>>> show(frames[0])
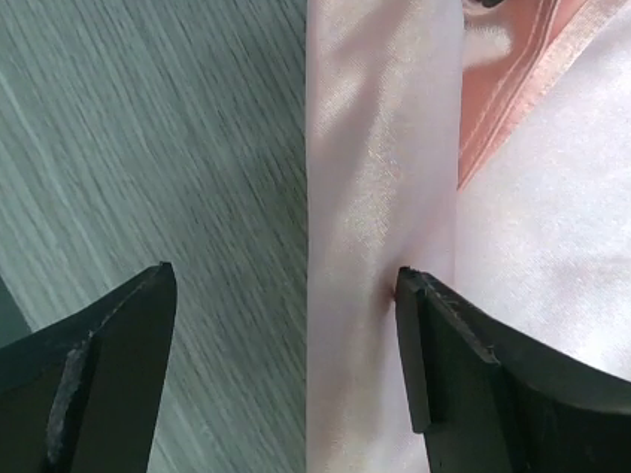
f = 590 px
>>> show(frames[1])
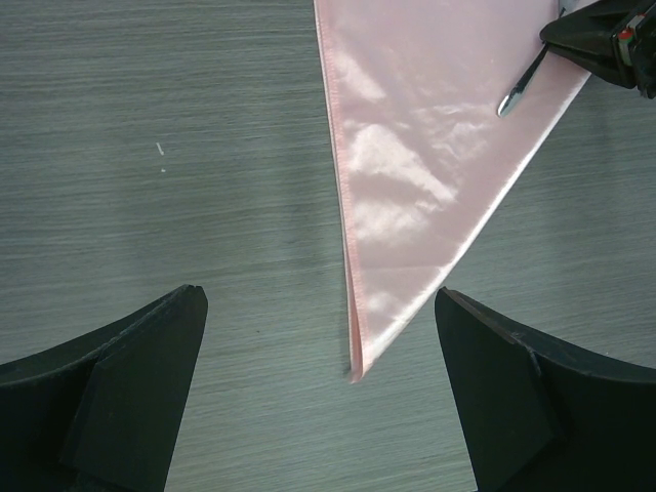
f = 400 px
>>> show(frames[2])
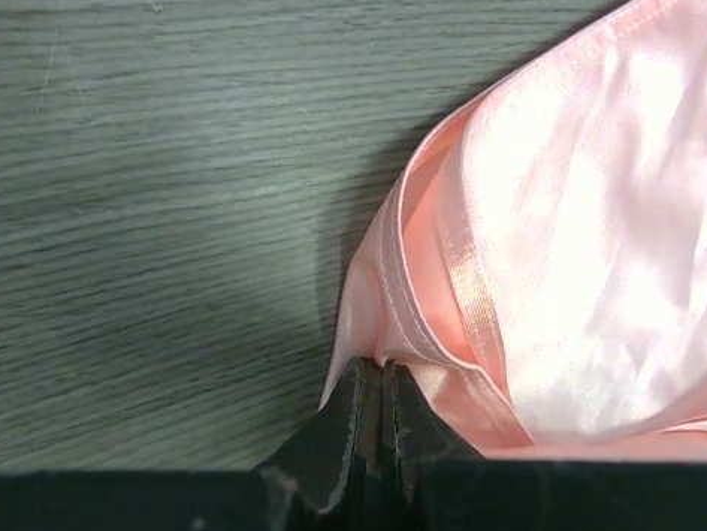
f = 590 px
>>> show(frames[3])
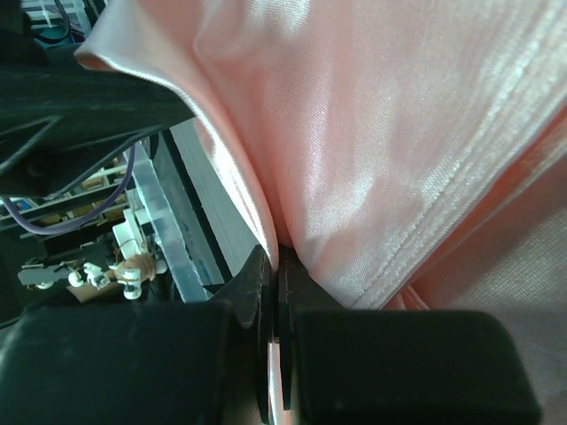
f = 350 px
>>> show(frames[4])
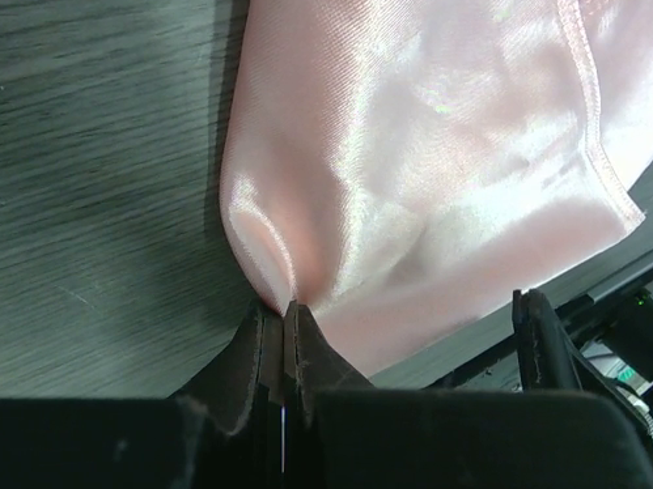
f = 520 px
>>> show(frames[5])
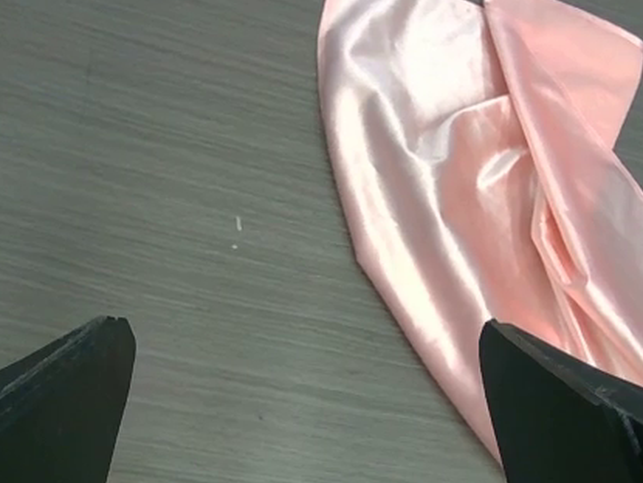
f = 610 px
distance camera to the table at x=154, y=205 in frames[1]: 32 cm
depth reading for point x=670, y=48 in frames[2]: 18 cm
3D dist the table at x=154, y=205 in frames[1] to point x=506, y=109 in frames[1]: 32 cm
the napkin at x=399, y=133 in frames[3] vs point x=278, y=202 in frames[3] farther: Point x=278, y=202 in frames[3]
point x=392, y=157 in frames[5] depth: 45 cm
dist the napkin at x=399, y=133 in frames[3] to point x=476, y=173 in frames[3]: 2 cm
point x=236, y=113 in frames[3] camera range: 13 cm
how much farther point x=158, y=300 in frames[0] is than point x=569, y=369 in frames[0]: 5 cm
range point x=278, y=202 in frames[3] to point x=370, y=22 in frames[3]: 7 cm
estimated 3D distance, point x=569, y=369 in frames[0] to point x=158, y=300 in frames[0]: 9 cm
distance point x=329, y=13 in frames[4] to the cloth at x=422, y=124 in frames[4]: 5 cm
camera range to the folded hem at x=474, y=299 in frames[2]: 16 cm
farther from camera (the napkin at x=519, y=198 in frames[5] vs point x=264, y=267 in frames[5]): The napkin at x=519, y=198 in frames[5]
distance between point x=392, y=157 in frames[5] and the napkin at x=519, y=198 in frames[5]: 12 cm
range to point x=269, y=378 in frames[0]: 19 cm
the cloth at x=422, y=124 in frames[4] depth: 15 cm
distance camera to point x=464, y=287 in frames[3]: 8 cm
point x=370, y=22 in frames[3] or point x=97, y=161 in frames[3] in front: Point x=370, y=22 in frames[3]
